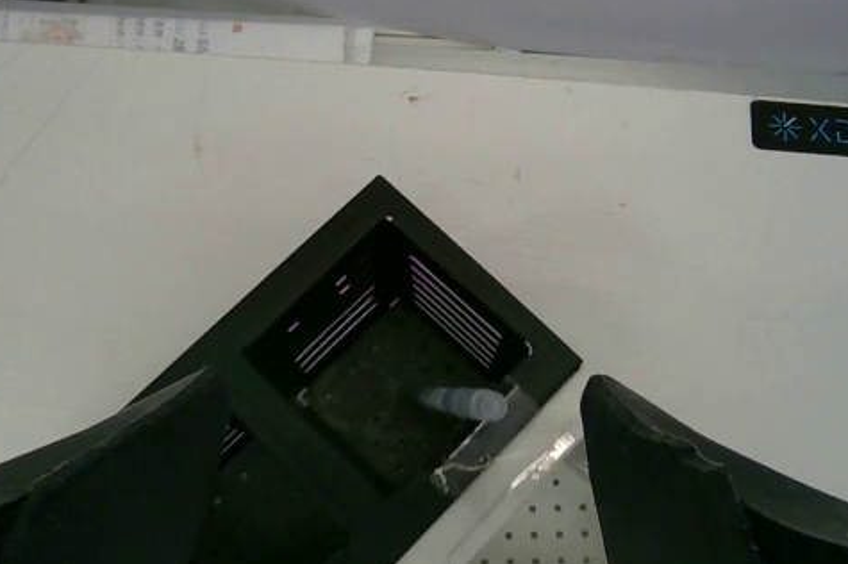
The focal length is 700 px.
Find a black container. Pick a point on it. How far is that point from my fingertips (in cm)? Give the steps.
Where the fingertips would meet: pixel (402, 391), depth ≈ 14.9 cm
Black container: pixel (379, 313), depth ≈ 36.0 cm
Ahead = object depth - fingertip depth = 36.0 - 14.9 = 21.1 cm
Right of the fingertips ≈ -2.1 cm
Down from the fingertips ≈ -1.7 cm
Total distance = sqrt(ahead^2 + right^2 + down^2) = sqrt(21.1^2 + (-2.1)^2 + (-1.7)^2) = 21.3 cm
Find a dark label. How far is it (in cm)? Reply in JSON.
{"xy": [811, 129], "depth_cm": 42.5}
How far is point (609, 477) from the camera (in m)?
0.132
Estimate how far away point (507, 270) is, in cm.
39.9
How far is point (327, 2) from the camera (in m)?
0.453
